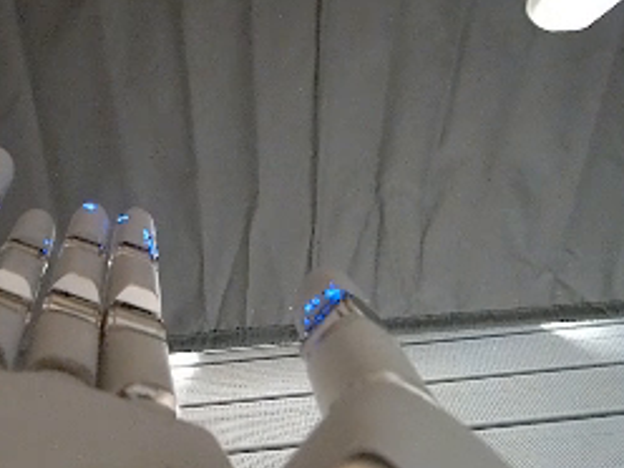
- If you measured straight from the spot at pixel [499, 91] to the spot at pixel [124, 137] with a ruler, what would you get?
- 491 millimetres.
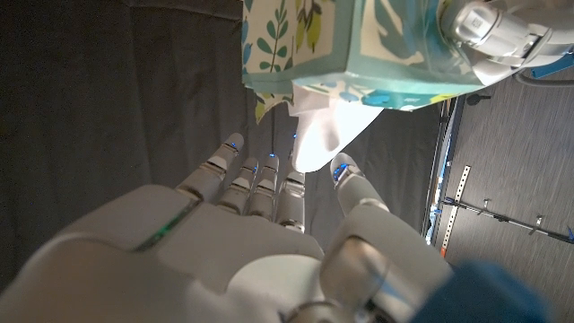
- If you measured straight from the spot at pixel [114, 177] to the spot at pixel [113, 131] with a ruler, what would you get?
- 118 millimetres.
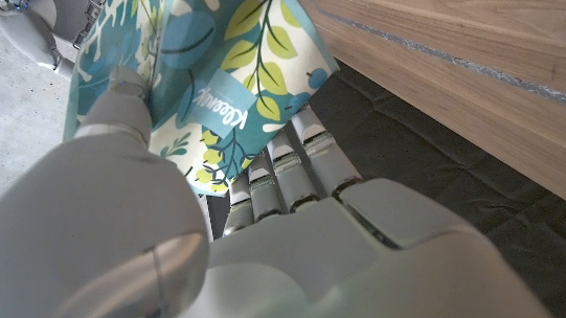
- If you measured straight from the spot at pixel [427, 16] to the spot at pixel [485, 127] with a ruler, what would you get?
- 233 millimetres.
